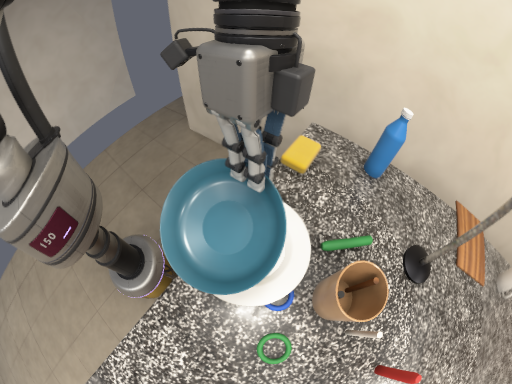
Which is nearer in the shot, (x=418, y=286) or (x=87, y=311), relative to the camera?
(x=418, y=286)

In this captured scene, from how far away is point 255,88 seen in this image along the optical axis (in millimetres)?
116

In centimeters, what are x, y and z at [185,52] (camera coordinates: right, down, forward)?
(-6.4, -12.7, 14.1)

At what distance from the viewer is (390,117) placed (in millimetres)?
800

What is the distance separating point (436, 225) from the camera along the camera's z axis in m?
0.45

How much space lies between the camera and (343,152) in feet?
1.97

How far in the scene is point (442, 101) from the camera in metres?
0.55

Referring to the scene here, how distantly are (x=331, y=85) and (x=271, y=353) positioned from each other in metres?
1.12

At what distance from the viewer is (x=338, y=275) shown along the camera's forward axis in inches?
10.55

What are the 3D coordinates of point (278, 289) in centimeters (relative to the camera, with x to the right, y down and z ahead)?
(4.4, 18.9, 35.0)

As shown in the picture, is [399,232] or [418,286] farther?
[399,232]

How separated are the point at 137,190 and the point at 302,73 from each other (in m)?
1.82

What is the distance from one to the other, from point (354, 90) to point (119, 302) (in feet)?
6.51

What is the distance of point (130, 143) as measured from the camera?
6.295 feet

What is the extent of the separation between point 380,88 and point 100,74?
10.816 ft

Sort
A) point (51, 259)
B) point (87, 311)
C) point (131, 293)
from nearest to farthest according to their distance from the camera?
point (51, 259), point (131, 293), point (87, 311)

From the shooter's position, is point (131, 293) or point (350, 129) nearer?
point (131, 293)

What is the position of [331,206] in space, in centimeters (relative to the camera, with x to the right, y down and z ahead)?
(19.4, 3.7, 48.3)

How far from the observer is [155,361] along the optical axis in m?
0.26

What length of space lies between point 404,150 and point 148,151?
2194 millimetres

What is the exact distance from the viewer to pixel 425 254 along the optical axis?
1.254 feet

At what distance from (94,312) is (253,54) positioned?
1769 mm

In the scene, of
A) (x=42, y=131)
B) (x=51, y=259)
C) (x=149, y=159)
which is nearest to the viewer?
(x=42, y=131)
